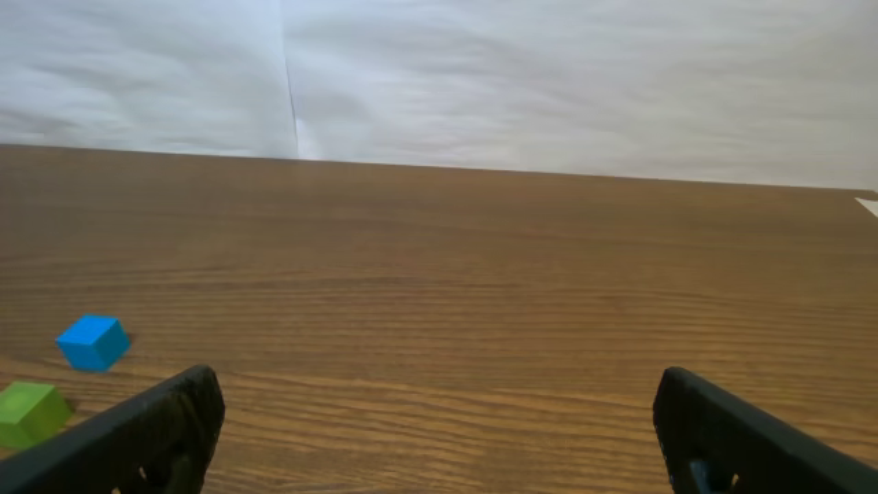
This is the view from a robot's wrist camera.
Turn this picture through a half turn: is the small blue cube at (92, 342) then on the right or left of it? right
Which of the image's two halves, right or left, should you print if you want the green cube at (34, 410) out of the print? right
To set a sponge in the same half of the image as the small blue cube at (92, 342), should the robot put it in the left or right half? left
